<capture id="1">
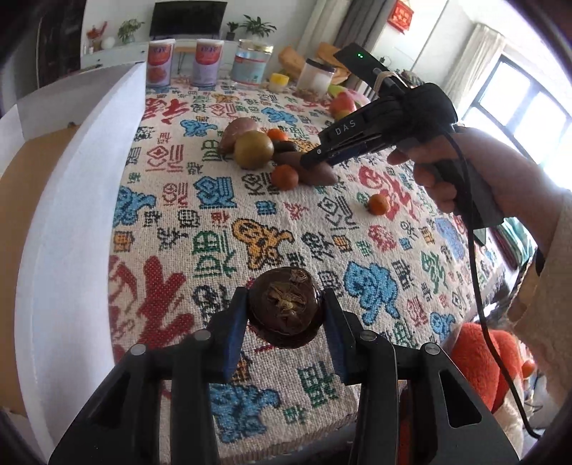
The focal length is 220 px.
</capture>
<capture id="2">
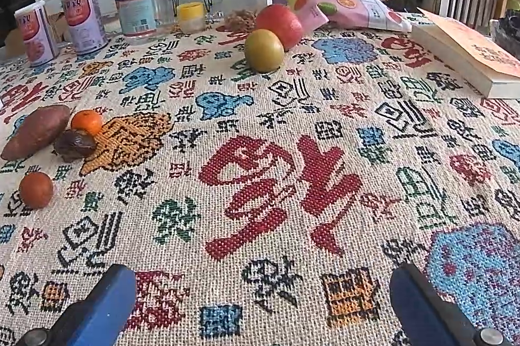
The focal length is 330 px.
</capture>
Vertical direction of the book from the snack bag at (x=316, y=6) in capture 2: down
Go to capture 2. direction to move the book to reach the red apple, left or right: left
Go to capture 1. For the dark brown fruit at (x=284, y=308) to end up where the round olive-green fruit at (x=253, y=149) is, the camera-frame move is 1.4 inches left, 5.3 inches up and 5.5 inches forward.
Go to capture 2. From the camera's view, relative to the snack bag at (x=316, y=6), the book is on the right.
